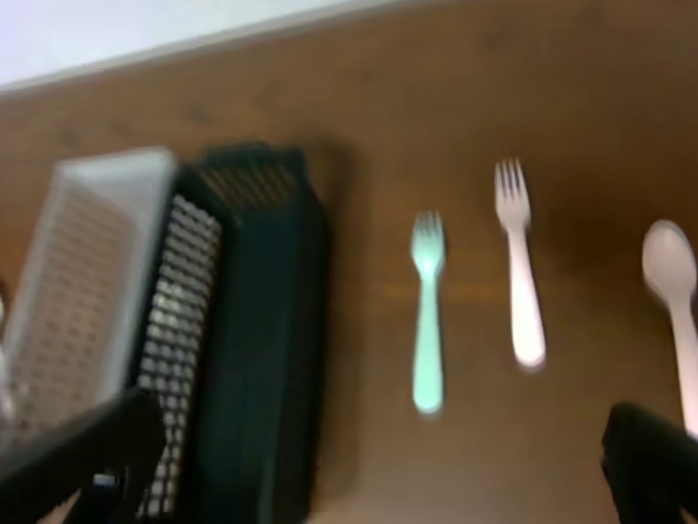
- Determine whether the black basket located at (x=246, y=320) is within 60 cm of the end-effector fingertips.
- Yes
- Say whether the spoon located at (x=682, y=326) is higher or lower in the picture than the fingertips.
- Higher
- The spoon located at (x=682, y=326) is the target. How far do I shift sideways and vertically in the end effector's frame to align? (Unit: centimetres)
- Right by 20.3 cm, down by 10.1 cm
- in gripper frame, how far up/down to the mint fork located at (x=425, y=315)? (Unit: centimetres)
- Down by 12.3 cm
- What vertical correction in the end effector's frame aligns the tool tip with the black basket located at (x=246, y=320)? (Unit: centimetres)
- Down by 14.8 cm
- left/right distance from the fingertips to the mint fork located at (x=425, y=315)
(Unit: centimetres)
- Right by 3.4 cm
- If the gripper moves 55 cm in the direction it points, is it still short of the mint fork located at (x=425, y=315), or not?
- No
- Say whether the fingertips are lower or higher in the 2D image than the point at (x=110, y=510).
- Higher
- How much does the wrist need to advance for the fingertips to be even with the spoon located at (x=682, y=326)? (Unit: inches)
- Approx. 7.8 in
